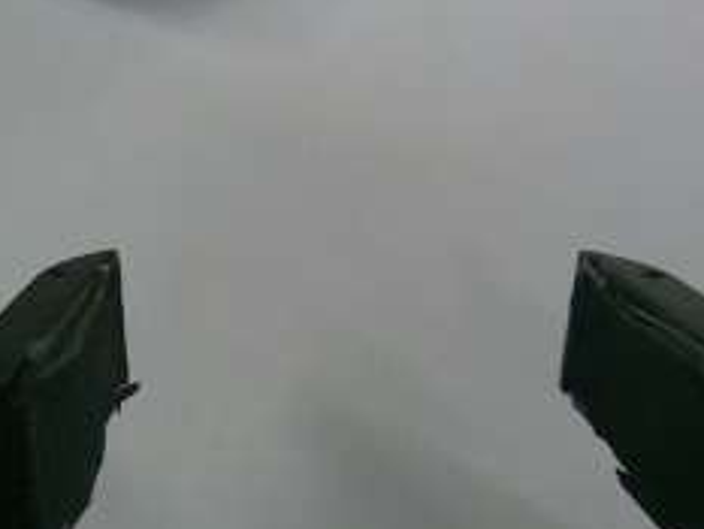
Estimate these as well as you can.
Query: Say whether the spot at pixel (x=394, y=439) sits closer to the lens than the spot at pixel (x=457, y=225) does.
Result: Yes.
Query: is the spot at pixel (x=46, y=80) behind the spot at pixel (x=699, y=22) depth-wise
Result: No.
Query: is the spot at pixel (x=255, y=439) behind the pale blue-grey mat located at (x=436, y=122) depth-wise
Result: No.
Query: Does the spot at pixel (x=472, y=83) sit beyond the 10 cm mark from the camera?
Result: Yes.
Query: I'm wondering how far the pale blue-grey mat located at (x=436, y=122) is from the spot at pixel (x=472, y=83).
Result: It comes to 2.3 cm.
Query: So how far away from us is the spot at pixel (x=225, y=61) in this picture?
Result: The spot at pixel (x=225, y=61) sits about 21.3 cm away.
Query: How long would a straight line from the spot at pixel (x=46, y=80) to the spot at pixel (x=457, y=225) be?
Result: 13.6 cm
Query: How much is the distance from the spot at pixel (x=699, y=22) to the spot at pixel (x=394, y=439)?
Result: Around 19.5 cm, point to point.
